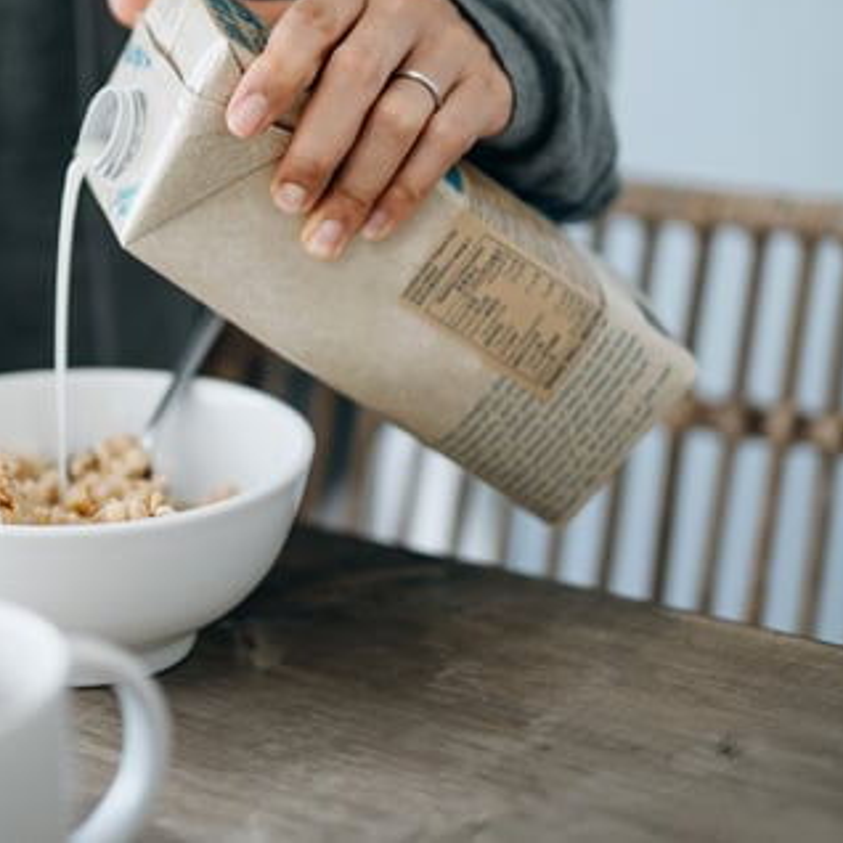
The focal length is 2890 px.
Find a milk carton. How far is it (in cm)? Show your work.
Location: (388, 303)
Edges: (102, 91), (632, 441)
Size in pixels = √((632 − 102)² + (441 − 91)²) = 635 px
True size ≈ 19.7 cm
Depth = focal length × true size ÷ size in pixels = 2890 × 19.7 ÷ 635 = 89.7 cm
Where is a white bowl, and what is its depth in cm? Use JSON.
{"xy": [110, 555], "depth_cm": 85.9}
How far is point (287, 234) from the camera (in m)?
0.883
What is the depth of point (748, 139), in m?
1.698
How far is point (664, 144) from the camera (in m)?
1.738
